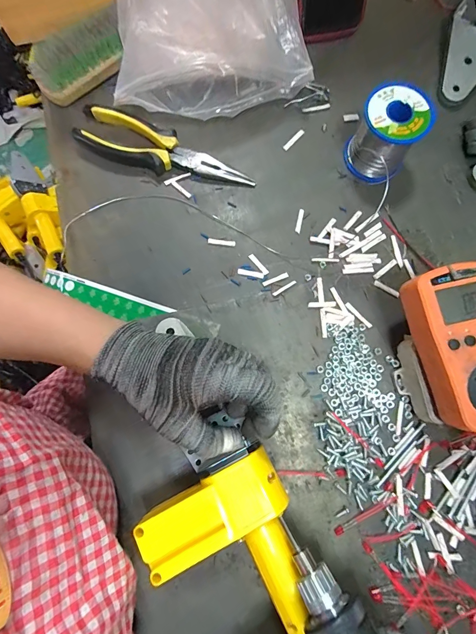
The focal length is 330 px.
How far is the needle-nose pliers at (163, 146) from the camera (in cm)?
35.2
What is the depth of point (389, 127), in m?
0.312
